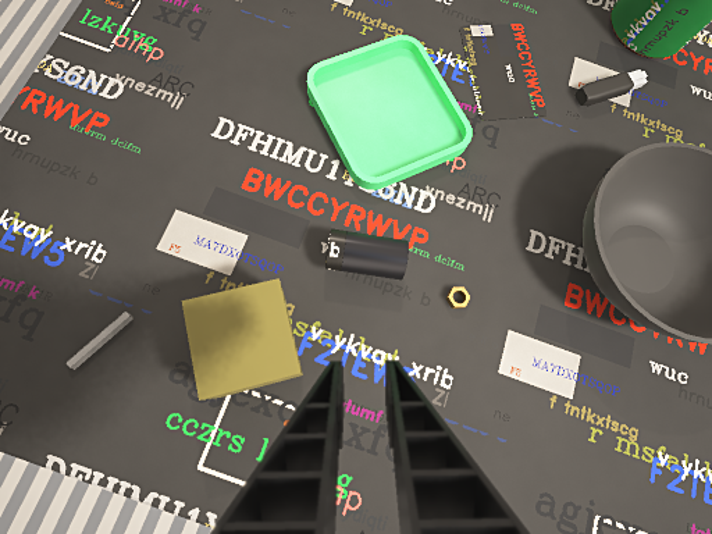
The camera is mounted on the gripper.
Distance of the nut at (463, 295) from the lens? Answer: ~292 millimetres.
How far does the battery at (367, 255) lie from the point of view of this shot? Answer: ~270 millimetres.
Nearer to camera: the plug at (609, 88), or the surface at (601, 458)? Answer: The surface at (601, 458).
In this picture, how far from the camera is the cube at (241, 340)? Answer: ~225 millimetres.
Range to the bowl at (655, 239)? Answer: ~316 millimetres.
What's the range from the camera to the tray at (388, 111)? Answer: ~324 millimetres.
Roughly how far is the surface at (601, 458) from the battery at (367, 255) in the actual scene? Answer: ~194 millimetres.
How far does the camera sit from the card at (502, 71)? Answer: ~346 millimetres.
